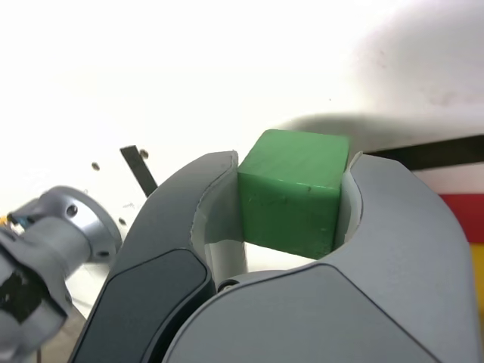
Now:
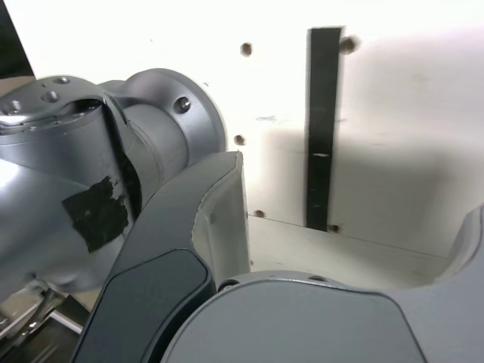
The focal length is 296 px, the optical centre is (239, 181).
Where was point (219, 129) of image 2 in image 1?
[106, 218]
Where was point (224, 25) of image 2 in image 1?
[77, 155]
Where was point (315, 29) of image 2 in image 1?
[122, 149]
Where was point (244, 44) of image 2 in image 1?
[93, 163]
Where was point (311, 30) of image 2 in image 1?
[120, 150]
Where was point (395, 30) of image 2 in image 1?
[161, 141]
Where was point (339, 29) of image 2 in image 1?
[134, 147]
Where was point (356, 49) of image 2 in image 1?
[148, 155]
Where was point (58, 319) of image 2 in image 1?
out of view
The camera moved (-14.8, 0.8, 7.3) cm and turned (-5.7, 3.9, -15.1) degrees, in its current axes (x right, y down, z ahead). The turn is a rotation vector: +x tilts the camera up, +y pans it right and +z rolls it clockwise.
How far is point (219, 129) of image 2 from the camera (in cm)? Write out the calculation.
Same point in image 1: (106, 218)
Lens distortion: small
With the camera's turn undone = (106, 218) rotated by (5.7, -3.9, 15.1) degrees = (80, 150)
Shift in x = 80 - 219 = -139 px
Pixels from centre = 80 - 239 = -159 px
Depth = (focal length * move right - pixels from centre * move ahead) / shift = (296 * (-14.8) - (-159) * 7.3) / (-139) = (-4380.8 - (-1160.7)) / (-139) = -3220.1 / (-139) = 23.2 cm
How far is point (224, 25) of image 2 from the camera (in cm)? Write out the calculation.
Same point in image 1: (77, 155)
Lens distortion: small
With the camera's turn undone = (77, 155) rotated by (5.7, -3.9, 15.1) degrees = (63, 77)
Shift in x = 63 - 224 = -161 px
Pixels from centre = 63 - 239 = -176 px
Depth = (focal length * move right - pixels from centre * move ahead) / shift = (296 * (-14.8) - (-176) * 7.3) / (-161) = (-4380.8 - (-1284.8)) / (-161) = -3096 / (-161) = 19.2 cm
